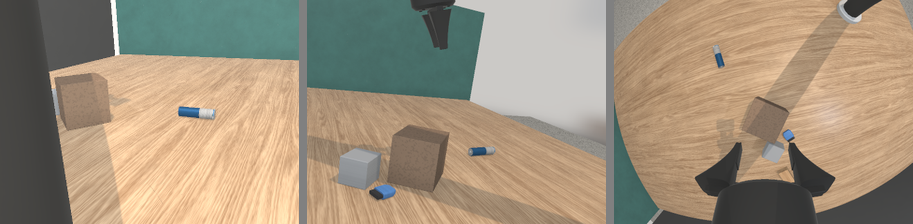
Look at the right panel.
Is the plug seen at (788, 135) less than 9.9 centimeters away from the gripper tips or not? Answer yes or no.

No

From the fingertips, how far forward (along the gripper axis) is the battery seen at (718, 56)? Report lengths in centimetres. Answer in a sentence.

Projected onto the approach axis, the distance from the fingertips to the battery seen at (718, 56) comes to 24.3 centimeters.

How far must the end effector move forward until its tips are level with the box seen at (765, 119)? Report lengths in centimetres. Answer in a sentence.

To be level with the box seen at (765, 119), the gripper must still advance 13.2 centimeters.

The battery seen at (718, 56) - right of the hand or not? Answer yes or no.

No

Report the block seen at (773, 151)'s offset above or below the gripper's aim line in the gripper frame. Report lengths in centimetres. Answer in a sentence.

The end-effector-frame vertical offset from the gripper line to the block seen at (773, 151) comes out to 14.1 centimeters down.

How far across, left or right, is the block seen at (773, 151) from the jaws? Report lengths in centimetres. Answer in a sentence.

For the fingers to line up with the block seen at (773, 151), the hand should shift 2.1 centimeters right.

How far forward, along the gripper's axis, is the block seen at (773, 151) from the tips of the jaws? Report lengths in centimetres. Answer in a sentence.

The forward offset of the block seen at (773, 151) from the gripper's fingertips along the gripper's axis is 13.6 centimeters.

